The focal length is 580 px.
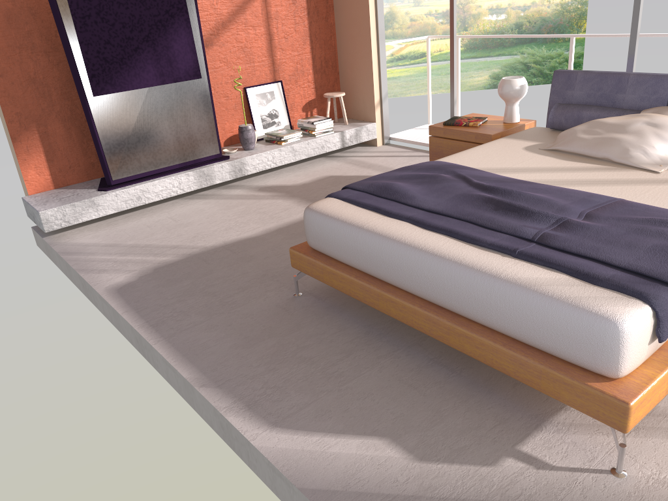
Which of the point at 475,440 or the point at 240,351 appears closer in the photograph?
the point at 475,440

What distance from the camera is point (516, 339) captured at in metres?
2.27

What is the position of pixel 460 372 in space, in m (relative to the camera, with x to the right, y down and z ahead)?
(0.57, 0.55, 2.62)

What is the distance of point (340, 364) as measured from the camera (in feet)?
9.05

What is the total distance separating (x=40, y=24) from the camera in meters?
4.66

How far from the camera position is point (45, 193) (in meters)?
4.95

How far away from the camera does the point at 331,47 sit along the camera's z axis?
6481 millimetres

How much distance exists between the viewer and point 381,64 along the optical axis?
621cm

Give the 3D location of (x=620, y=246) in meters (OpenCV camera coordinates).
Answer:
(1.14, -0.01, 2.29)

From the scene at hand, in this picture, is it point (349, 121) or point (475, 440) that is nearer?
point (475, 440)

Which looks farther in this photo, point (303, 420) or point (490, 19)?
point (490, 19)

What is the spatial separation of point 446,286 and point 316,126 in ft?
12.7

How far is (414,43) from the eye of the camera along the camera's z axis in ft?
72.3

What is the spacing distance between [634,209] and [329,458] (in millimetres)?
1771

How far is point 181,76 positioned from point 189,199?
1.08m

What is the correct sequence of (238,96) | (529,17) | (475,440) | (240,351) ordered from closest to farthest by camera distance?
(475,440) < (240,351) < (238,96) < (529,17)

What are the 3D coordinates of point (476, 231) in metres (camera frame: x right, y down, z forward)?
(0.64, -0.09, 2.60)

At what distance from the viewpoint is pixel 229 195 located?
5.35 metres

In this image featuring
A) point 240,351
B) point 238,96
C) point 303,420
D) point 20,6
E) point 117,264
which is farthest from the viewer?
point 238,96

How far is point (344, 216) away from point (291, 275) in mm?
855

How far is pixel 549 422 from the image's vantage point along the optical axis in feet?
7.47

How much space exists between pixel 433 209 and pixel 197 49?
126 inches

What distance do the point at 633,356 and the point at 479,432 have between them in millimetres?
645
